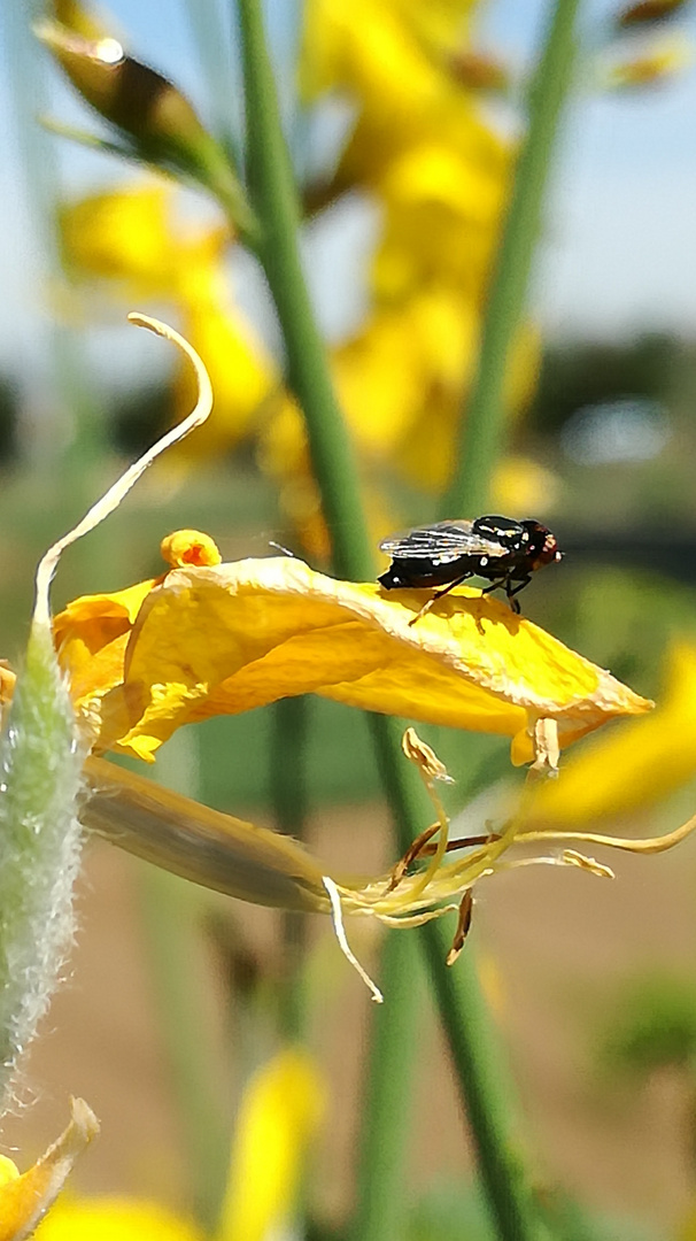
Please tell me the depth of the blurred yellow blossom @ column 180, row 279 as seen from the camera. Report lengths in cm. A rough figure will do. Number only.
19
What's the range from the camera to the black fly? Report lengths in cm. A rough figure will do. Number only.
9
Is the spot at pixel column 427, row 154 or is the spot at pixel column 281, row 856 the farther one from the camera?
spot at pixel column 427, row 154
What's the straight distance from the blurred yellow blossom @ column 180, row 279 over to the yellow flower @ column 324, row 656? Report lengths in cm. A rough figure will do. Number only.
11
